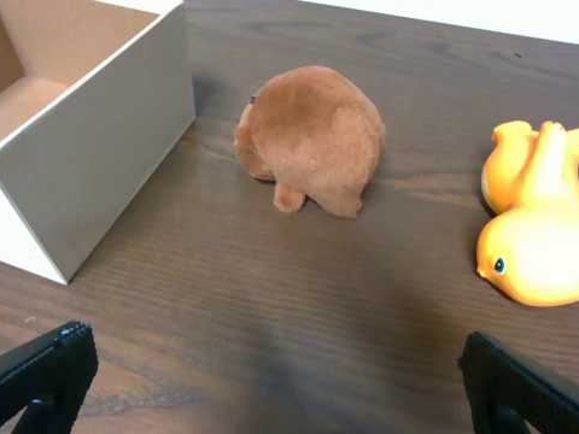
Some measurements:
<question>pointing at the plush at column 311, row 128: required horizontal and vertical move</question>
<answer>Right: 22 millimetres and up: 19 millimetres</answer>
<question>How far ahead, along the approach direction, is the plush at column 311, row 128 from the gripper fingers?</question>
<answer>172 millimetres</answer>
